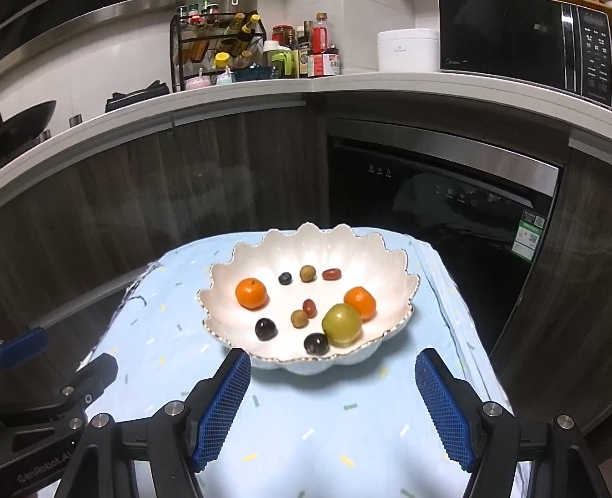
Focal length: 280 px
Query: Is the surface at column 457, row 434 located more distant from the camera compared to the surface at column 115, row 139? Answer yes or no.
Result: no
Query: Is the surface at column 505, row 380 located more distant from the camera compared to the surface at column 530, row 275? Answer yes or no.
Result: yes
Query: Is the surface at column 212, row 280 located more distant from the camera compared to the surface at column 349, row 231? Answer yes or no.
Result: no
Query: Is distance camera to the surface at column 490, row 377 smaller than 500 mm? Answer yes or no.
Result: yes
Query: Could you tell me how far apart the surface at column 490, row 377 and the surface at column 212, row 280 really are (millimetres)? Digits only.
Result: 386
